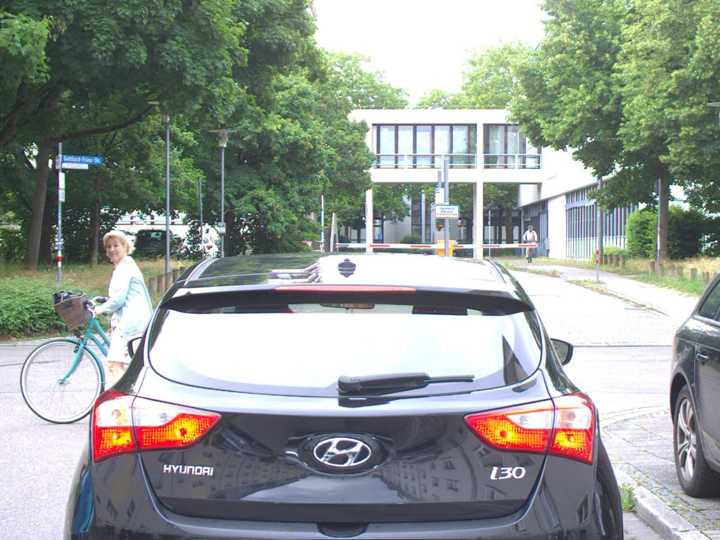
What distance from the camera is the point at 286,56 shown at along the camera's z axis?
36.0m

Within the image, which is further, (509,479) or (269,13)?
(269,13)

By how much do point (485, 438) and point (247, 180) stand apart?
5261 cm

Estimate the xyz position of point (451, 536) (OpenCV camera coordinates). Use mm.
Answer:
(262, 756, 4408)

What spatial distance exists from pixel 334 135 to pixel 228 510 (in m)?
54.3

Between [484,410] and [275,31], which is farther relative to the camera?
[275,31]

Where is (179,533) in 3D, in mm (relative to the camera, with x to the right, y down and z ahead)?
(-532, 772, 4550)

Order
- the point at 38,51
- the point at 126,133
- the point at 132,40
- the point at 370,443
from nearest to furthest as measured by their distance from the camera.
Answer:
the point at 370,443 < the point at 38,51 < the point at 132,40 < the point at 126,133

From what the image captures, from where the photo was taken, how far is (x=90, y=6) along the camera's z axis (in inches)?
1106

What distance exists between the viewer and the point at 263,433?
444 cm

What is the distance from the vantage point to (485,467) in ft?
14.7

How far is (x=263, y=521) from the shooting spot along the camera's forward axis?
14.5 feet

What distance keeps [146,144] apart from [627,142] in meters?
16.0

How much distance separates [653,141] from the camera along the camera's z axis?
45268 millimetres

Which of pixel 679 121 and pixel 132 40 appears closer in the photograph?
pixel 132 40

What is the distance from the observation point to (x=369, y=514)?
4398 mm

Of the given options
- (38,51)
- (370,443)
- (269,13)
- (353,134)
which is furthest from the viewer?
(353,134)

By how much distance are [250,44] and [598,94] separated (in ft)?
63.6

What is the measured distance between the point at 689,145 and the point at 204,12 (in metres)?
17.0

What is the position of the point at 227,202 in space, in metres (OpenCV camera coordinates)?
(-4.88, -2.46, 56.96)

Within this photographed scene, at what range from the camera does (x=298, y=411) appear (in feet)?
14.8

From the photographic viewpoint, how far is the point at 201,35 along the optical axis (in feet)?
98.6

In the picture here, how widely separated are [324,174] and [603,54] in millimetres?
14650
